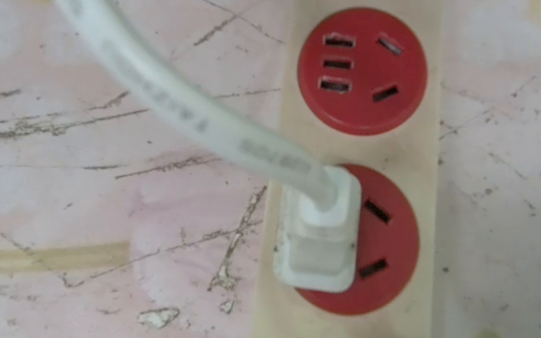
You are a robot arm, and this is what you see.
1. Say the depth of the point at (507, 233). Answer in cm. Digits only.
14.5
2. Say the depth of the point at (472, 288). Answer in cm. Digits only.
14.2
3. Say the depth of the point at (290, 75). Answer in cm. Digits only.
13.4
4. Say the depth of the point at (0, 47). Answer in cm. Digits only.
18.1
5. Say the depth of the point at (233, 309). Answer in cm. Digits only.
14.7
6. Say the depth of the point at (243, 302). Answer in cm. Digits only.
14.8
